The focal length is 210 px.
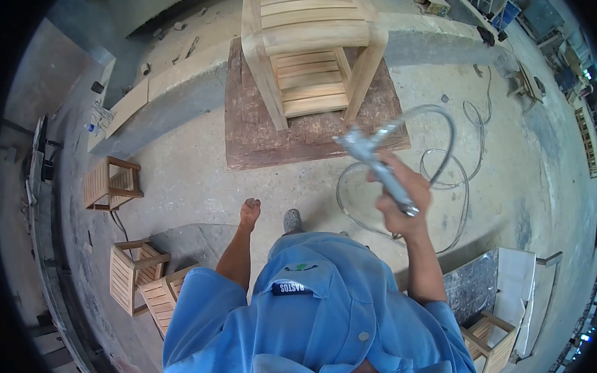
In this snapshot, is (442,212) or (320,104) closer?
(320,104)

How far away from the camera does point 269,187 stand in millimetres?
1404

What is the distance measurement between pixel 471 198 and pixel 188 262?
2.364 m

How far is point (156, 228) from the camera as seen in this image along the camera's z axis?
4.728 ft

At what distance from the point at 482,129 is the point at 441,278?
190.9 centimetres

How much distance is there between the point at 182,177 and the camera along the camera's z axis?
1451mm

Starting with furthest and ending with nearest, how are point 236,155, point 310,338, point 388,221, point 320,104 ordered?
point 236,155, point 320,104, point 388,221, point 310,338

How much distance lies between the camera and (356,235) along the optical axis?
4.467ft

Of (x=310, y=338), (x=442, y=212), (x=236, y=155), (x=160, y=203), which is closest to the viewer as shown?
(x=310, y=338)

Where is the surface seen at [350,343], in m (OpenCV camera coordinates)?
(0.049, 0.156, 0.155)

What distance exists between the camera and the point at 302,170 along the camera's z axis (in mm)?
1386

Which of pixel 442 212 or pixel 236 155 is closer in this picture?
pixel 236 155

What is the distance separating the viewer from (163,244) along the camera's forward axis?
1404 mm

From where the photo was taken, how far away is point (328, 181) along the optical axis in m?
1.353

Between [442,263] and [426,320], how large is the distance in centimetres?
145.1

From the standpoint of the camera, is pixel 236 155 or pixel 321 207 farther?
pixel 321 207

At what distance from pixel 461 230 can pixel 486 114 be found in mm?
1245

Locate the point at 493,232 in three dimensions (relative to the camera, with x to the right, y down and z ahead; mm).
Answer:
(1723, 409, 1179)

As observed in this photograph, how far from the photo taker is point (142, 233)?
1.449 m

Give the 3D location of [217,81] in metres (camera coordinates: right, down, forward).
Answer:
(-0.533, -0.676, 1.143)

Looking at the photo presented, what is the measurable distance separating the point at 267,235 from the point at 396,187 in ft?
4.050

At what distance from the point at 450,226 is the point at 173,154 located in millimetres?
2277

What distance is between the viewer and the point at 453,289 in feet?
3.139
